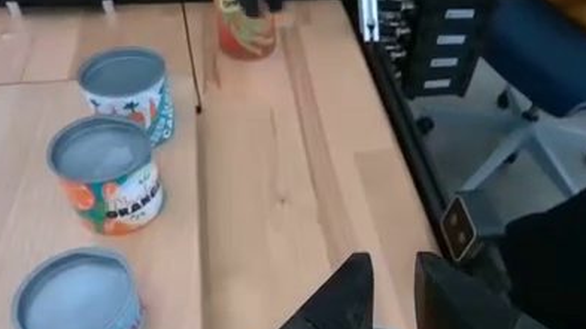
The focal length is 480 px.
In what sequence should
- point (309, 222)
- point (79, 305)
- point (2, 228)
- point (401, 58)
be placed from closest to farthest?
point (79, 305) < point (2, 228) < point (309, 222) < point (401, 58)

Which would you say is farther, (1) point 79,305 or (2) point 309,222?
(2) point 309,222

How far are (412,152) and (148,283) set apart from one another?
27.8 centimetres

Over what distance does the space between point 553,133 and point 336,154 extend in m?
1.348

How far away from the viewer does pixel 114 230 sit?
1.152 ft

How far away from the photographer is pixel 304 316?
7.3 cm

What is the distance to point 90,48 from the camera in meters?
0.588

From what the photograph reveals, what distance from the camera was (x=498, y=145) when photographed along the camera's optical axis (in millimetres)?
1571

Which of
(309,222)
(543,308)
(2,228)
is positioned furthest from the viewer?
(543,308)

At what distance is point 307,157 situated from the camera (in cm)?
47.3

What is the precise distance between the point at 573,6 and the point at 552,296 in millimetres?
935

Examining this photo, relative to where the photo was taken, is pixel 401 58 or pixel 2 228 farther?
pixel 401 58

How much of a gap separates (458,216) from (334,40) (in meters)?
0.326

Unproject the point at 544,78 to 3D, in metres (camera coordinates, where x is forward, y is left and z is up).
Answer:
(1.097, -0.600, 0.207)

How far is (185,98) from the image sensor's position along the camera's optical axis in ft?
1.499

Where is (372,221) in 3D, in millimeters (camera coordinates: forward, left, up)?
(421, -71, -50)

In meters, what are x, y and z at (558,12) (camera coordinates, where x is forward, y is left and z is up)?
(1.253, -0.722, 0.415)

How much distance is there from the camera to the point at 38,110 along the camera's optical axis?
442 millimetres

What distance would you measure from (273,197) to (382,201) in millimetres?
99

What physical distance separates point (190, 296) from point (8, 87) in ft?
0.920

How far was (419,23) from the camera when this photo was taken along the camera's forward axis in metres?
0.717

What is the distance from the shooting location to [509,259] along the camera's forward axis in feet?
2.123

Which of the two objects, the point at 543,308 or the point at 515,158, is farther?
the point at 515,158
